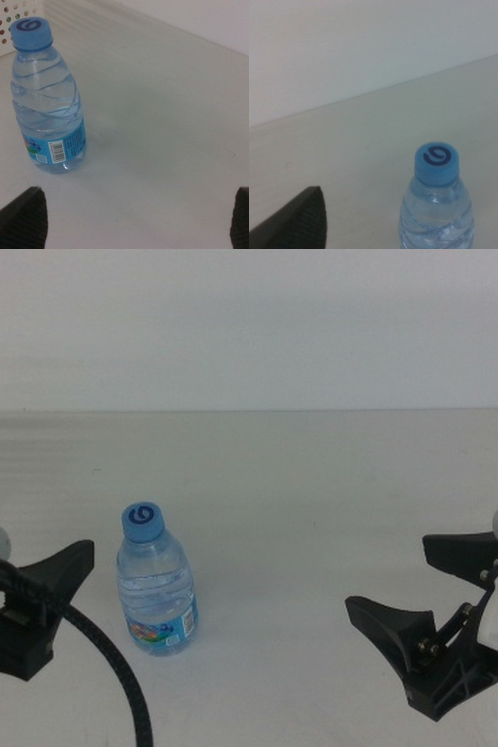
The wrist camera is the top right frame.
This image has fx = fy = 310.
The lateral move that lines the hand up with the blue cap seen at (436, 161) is 11 millimetres to the right.
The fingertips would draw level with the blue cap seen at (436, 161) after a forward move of 87 millimetres.
